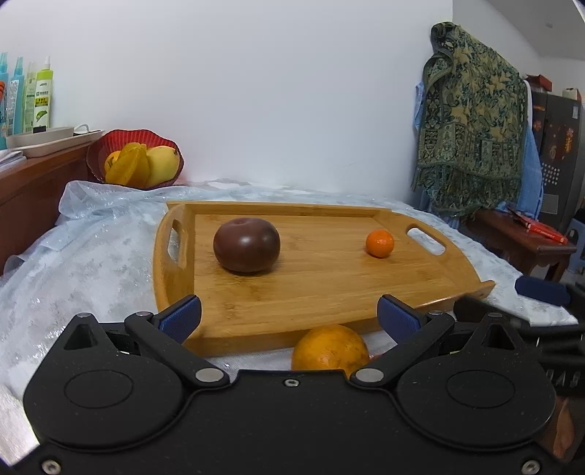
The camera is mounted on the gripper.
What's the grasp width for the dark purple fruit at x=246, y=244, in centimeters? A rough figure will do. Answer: ~7 centimeters
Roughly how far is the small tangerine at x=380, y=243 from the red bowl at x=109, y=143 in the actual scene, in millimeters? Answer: ~598 millimeters
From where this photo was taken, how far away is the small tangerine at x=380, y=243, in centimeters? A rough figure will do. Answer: ~33 centimeters
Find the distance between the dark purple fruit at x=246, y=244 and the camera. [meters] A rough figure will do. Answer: ~0.25 meters
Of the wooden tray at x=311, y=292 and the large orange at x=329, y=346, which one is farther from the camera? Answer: The wooden tray
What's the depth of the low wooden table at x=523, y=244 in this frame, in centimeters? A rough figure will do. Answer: ~54 centimeters
